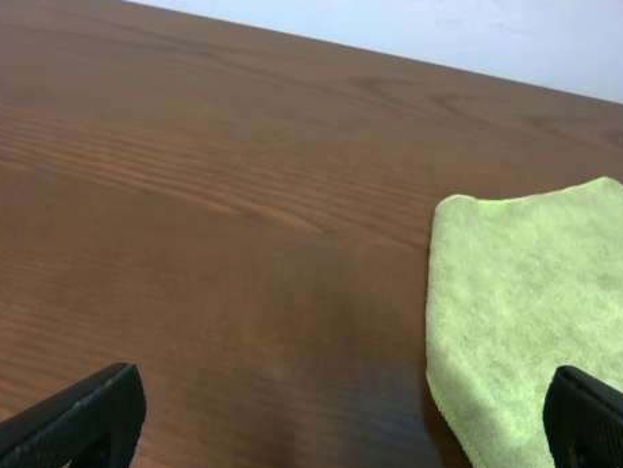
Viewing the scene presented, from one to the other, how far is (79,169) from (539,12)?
20.70 inches

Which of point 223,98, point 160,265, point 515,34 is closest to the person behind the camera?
point 160,265

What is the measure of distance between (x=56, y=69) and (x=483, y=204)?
0.424m

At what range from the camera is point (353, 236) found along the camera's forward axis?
1.060 feet

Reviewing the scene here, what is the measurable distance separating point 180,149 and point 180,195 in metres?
0.058

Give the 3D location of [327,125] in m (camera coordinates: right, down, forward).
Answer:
(0.016, -0.105, 0.426)

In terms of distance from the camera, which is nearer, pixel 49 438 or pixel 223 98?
pixel 49 438

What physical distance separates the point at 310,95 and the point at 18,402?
0.361 metres

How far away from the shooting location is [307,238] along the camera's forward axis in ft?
1.038

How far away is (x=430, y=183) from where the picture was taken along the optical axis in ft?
1.242

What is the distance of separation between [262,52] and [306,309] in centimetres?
36.7

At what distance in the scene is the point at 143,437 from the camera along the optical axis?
0.215 meters

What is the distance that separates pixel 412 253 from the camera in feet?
1.040

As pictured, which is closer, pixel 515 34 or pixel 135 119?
pixel 135 119

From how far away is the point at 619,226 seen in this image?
0.363 metres

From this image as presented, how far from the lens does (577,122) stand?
0.492 meters

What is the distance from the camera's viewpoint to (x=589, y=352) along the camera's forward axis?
26.8 cm

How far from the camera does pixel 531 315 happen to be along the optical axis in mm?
285

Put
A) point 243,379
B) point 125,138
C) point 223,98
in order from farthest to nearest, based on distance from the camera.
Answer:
point 223,98 > point 125,138 > point 243,379

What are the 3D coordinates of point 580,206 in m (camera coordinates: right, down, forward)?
(0.242, -0.025, 0.377)

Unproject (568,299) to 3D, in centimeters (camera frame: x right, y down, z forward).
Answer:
(18.2, 4.6, 29.7)

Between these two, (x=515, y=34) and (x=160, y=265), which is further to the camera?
(x=515, y=34)

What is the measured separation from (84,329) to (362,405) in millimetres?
160
